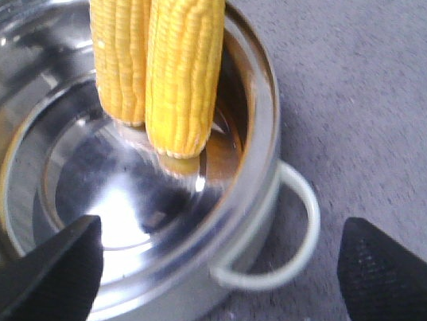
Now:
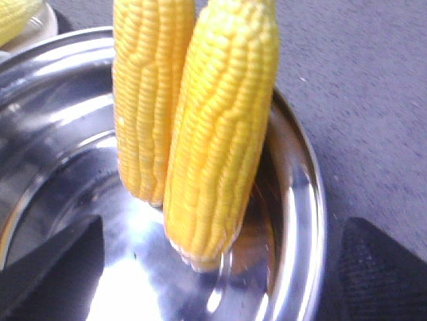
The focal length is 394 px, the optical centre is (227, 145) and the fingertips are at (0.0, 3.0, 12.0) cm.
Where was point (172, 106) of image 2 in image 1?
[145, 22]
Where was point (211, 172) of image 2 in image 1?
[185, 66]
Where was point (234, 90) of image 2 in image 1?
out of view
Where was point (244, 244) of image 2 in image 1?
[215, 152]
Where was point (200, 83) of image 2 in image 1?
out of view
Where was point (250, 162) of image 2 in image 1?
[214, 55]
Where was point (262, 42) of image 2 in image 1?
out of view
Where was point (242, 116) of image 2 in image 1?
[205, 11]
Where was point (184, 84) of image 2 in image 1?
out of view
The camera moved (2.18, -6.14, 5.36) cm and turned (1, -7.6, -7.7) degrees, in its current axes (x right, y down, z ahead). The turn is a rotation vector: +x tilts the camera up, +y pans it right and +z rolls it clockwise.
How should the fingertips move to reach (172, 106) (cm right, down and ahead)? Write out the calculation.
Same point in image 1: (145, 22)
Lens distortion: small
With the camera's turn undone = (145, 22) rotated by (-1, 7.6, 7.7) degrees = (215, 25)
Parallax in y = 25 − 106 = -81 px
Pixels from centre = 25 − 145 = -120 px
Depth = (focal length × move down − pixels from centre × move ahead) ÷ parallax = (394 × (-6.14) − (-120) × 5.36) ÷ (-81) = (-2419.16 − (-643.2)) ÷ (-81) = -1775.96 ÷ (-81) = 21.9 cm
Right of the camera = (x − centre x) × depth ÷ focal length = (172 − 227) × 21.9 ÷ 394 = -3.1 cm
Down from the camera = (y − centre y) × depth ÷ focal length = (106 − 145) × 21.9 ÷ 394 = -2.2 cm
From the fingertips = (right, down, depth) − fingertips = (-3.1, -2.2, 21.9) − (0.0, 3.0, 12.0) = (-3.1, -5.2, 9.9) cm
Is that point where the fingertips would close? no
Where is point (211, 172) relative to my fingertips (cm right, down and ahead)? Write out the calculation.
Same point in image 1: (185, 66)
Lens distortion: small
With the camera's turn undone = (185, 66) rotated by (-1, 7.6, 7.7) degrees = (248, 72)
Parallax in y = 72 − 172 = -100 px
Pixels from centre = 72 − 145 = -73 px
Depth = (focal length × move down − pixels from centre × move ahead) ÷ parallax = (394 × (-6.14) − (-73) × 5.36) ÷ (-100) = (-2419.16 − (-391.28)) ÷ (-100) = -2027.88 ÷ (-100) = 20.3 cm
Right of the camera = (x − centre x) × depth ÷ focal length = (211 − 227) × 20.3 ÷ 394 = -0.8 cm
Down from the camera = (y − centre y) × depth ÷ focal length = (172 − 145) × 20.3 ÷ 394 = 1.4 cm
From the fingertips = (right, down, depth) − fingertips = (-0.8, 1.4, 20.3) − (0.0, 3.0, 12.0) = (-0.8, -1.6, 8.3) cm
Is that point where the fingertips would close? no
